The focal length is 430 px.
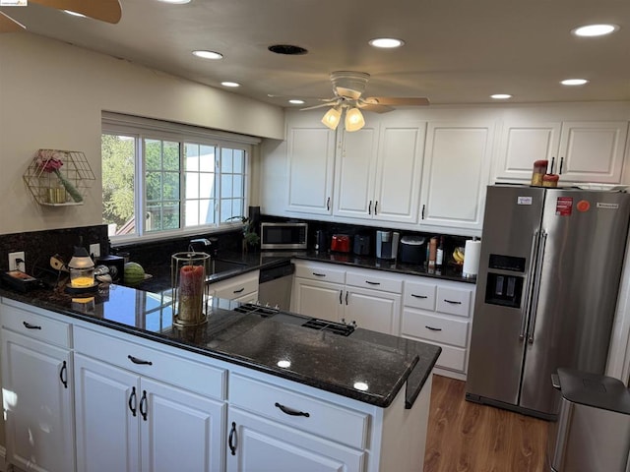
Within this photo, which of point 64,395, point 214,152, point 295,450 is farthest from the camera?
point 214,152

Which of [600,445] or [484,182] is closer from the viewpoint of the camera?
[600,445]

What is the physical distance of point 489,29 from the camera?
5.82 ft

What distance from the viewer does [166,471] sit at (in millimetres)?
1792

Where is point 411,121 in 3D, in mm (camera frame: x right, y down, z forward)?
(848, -1003, 3801)

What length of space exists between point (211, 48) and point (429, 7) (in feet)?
3.92

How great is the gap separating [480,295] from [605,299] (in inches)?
30.3

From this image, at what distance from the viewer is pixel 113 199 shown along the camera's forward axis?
3.10 m

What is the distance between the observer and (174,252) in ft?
11.6

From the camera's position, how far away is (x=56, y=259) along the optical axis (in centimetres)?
241

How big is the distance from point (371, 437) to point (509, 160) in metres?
2.85

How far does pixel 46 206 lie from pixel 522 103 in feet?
11.1

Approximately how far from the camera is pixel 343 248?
4.34m

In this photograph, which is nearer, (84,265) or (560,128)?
(84,265)

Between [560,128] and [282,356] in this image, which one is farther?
[560,128]

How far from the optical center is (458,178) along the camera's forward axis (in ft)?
12.1

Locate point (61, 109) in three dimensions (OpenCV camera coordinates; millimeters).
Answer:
(-1400, -699, 2400)

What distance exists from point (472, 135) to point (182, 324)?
9.45 ft

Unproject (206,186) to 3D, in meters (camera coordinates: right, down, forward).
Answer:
(-0.99, -0.45, 3.96)

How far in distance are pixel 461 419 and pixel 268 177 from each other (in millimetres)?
2843

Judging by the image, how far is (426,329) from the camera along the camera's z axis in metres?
3.68

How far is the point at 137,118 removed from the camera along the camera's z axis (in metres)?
3.02

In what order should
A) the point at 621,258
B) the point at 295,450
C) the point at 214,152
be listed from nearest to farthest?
the point at 295,450, the point at 621,258, the point at 214,152
